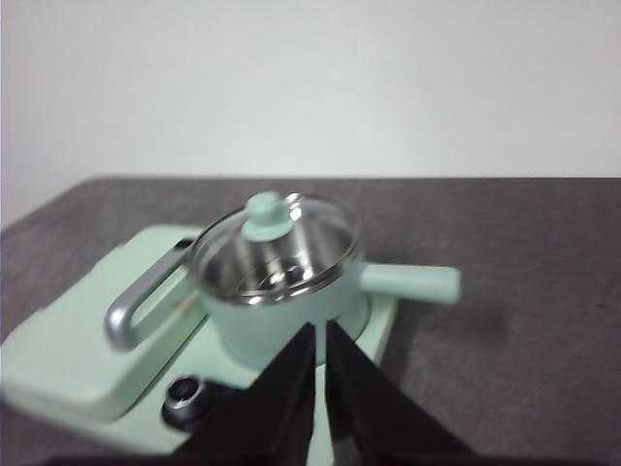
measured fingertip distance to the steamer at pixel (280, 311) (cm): 22.3
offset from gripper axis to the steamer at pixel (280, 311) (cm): 3.0 left, 10.9 down
